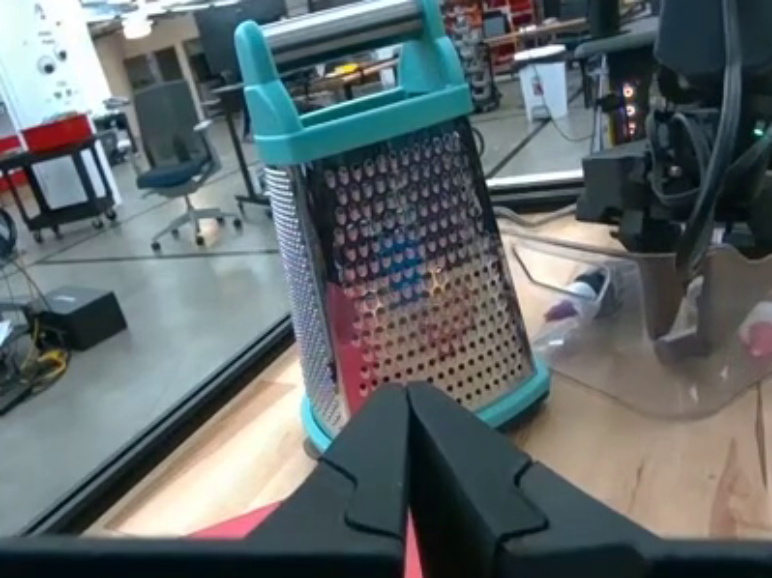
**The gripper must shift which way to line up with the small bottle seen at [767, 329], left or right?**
Right

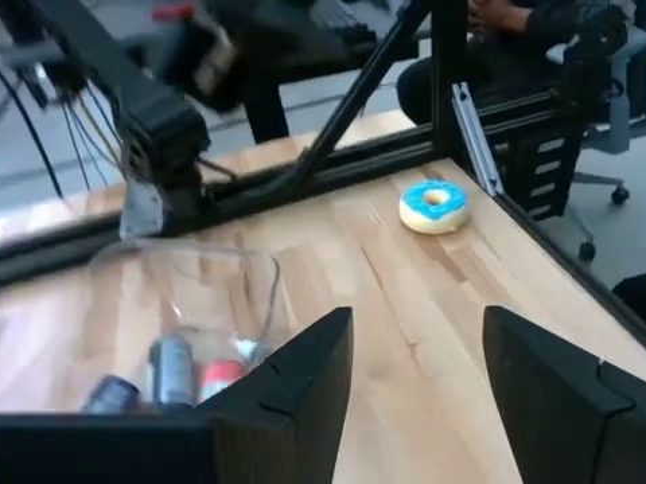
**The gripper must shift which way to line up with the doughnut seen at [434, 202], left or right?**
Right

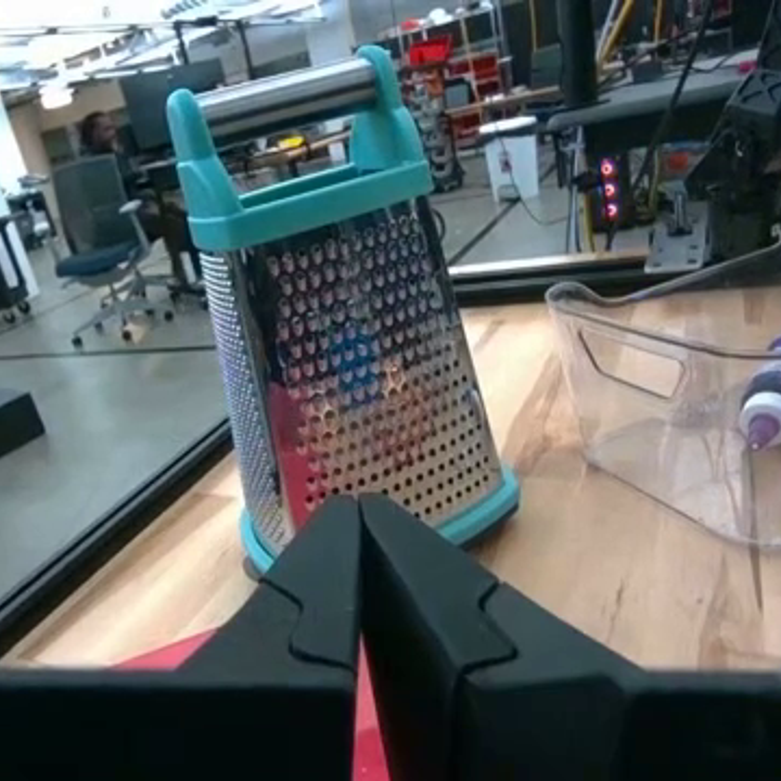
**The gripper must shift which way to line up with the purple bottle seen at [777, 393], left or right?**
Right

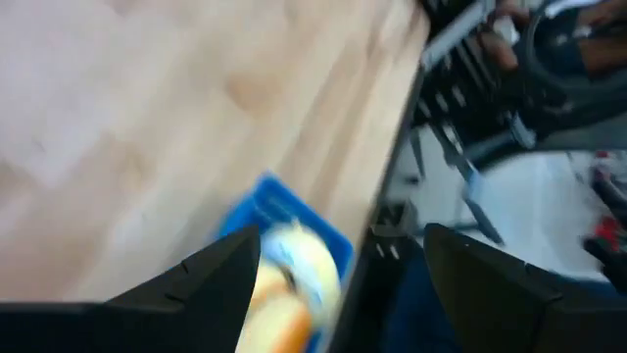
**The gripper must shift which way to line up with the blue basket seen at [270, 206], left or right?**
Left

